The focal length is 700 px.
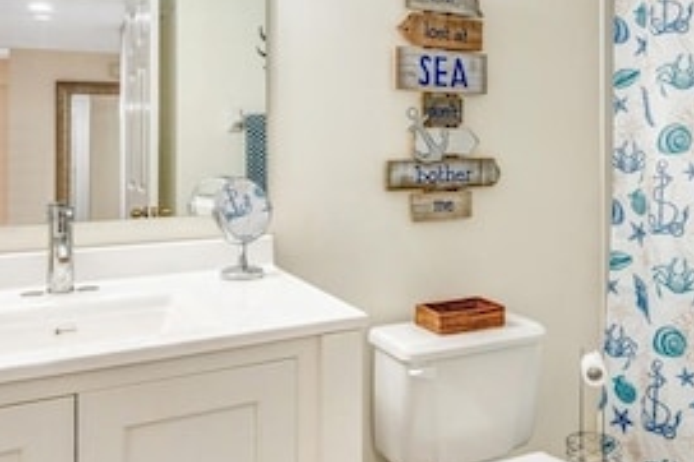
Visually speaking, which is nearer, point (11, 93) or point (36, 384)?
point (36, 384)

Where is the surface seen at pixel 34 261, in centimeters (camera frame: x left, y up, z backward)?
(69, -5, -169)

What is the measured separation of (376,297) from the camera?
210 cm

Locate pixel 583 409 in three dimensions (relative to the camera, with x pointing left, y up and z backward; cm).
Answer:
(-85, -62, -253)

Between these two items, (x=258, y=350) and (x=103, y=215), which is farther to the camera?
(x=103, y=215)

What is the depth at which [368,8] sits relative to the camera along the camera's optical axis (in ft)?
6.46

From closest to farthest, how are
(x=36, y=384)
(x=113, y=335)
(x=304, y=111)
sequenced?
(x=36, y=384)
(x=113, y=335)
(x=304, y=111)

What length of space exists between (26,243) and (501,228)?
1.36 meters

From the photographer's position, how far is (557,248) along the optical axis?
94.0 inches

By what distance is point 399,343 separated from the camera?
1929mm

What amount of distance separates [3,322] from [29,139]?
44 cm

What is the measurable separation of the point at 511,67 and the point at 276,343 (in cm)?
133

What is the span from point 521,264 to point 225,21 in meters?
1.23

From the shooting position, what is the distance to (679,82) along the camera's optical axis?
6.75 feet

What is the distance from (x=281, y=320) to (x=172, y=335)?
0.65 ft

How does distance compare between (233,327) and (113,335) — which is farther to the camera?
(113,335)

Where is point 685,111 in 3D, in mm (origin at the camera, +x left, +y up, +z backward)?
(-1064, 375, -2053)

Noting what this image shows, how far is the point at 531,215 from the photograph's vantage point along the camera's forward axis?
7.63 ft

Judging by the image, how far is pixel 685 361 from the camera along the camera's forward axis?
7.07 feet

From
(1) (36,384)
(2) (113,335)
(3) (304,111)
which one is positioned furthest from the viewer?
(3) (304,111)

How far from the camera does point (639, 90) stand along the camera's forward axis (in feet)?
7.31

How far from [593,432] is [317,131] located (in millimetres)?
1495

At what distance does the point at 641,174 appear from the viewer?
2.25 metres
